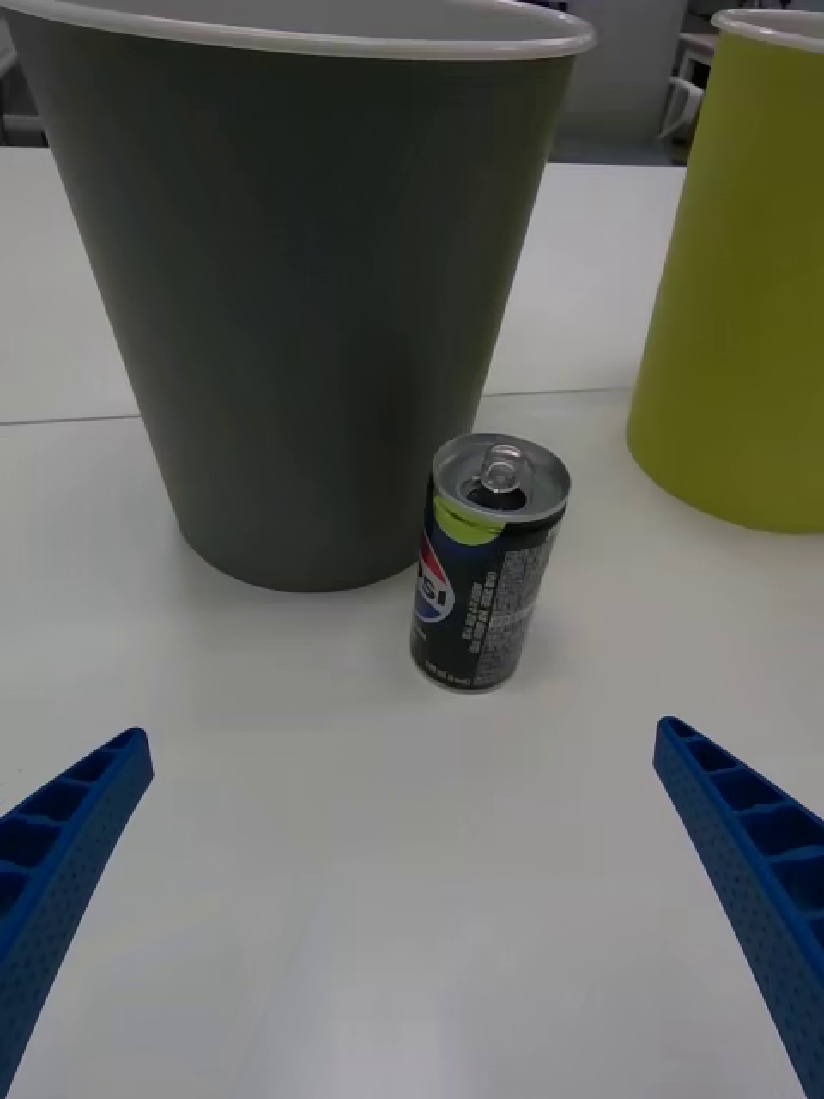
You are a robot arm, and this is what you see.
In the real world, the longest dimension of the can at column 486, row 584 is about 114 mm.
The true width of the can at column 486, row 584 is 48 mm.
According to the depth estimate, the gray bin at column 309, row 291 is 221 mm from the camera.
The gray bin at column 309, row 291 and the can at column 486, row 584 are 120 mm apart.
